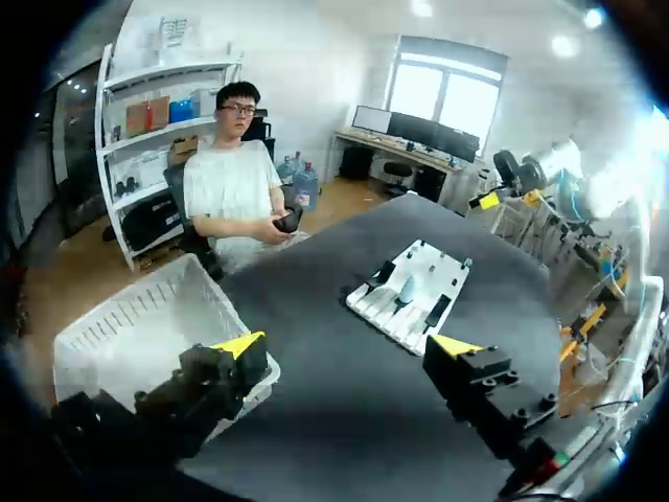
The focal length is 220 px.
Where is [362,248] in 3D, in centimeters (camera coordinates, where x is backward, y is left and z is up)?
(-49.5, -4.1, 1.7)

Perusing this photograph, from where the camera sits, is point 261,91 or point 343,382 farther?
point 261,91

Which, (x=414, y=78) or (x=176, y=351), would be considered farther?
(x=414, y=78)

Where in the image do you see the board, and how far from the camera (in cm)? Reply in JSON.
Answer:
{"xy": [418, 256], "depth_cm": 48.8}

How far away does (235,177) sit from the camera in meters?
0.790

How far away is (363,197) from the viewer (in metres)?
2.705

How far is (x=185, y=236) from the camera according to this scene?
73.3cm

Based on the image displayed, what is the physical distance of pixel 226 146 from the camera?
0.754 m

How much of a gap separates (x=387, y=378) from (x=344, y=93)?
10.371 feet

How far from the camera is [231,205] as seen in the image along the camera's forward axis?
0.791 metres

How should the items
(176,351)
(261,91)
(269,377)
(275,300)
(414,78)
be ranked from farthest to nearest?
(414,78) → (261,91) → (275,300) → (176,351) → (269,377)

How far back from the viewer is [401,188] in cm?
239.1

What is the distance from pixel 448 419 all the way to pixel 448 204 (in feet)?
9.132

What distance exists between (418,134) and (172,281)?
8.898 ft

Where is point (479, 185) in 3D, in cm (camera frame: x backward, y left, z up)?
(-193.1, -143.2, 74.3)

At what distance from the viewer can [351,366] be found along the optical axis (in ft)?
0.885

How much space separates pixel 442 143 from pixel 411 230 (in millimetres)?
2131

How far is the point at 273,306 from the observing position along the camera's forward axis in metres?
0.332
